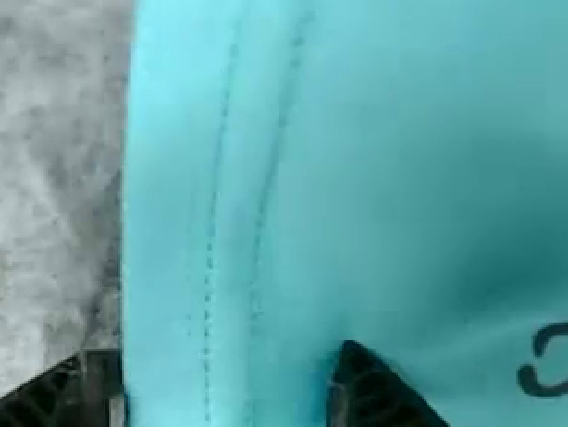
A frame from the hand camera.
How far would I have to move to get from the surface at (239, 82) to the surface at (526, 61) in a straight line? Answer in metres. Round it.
0.04

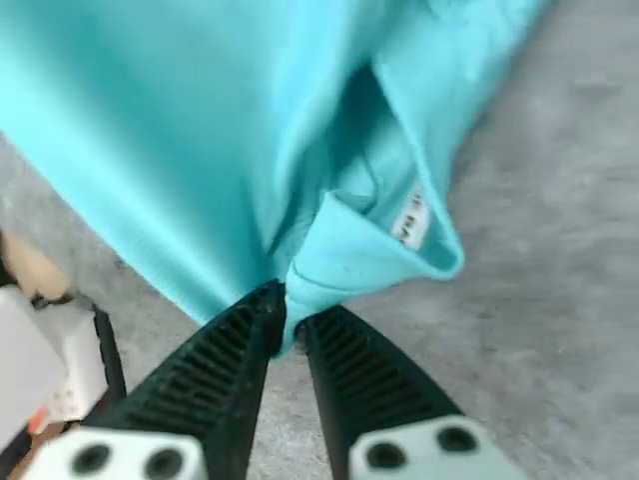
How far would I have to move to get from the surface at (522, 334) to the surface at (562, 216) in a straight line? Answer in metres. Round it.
0.04

